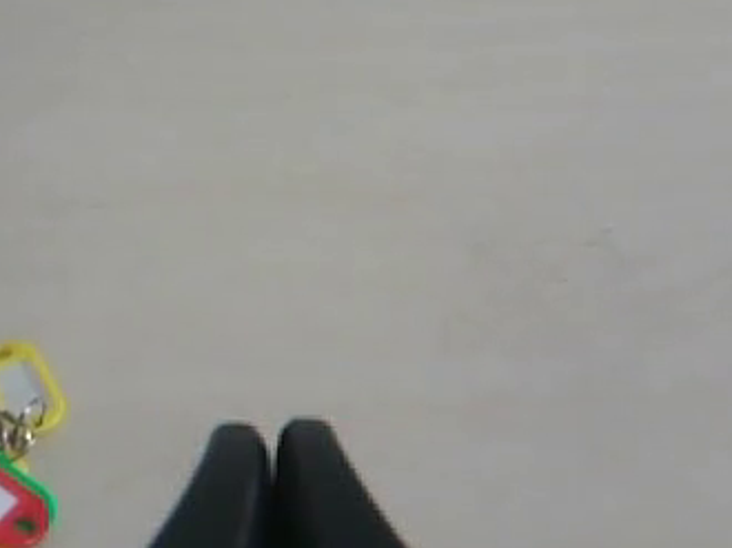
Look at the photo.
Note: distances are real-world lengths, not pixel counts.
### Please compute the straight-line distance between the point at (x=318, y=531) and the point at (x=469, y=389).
29.3 centimeters.

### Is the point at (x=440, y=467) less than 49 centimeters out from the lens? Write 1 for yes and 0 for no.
1

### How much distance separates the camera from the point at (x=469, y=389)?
38.2 centimeters.

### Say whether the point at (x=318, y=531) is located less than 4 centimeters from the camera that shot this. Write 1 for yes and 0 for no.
0

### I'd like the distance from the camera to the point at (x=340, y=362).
39.0 centimeters.

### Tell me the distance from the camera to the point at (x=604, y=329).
40.9 centimeters.

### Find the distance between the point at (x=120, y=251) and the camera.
43.4 centimeters.

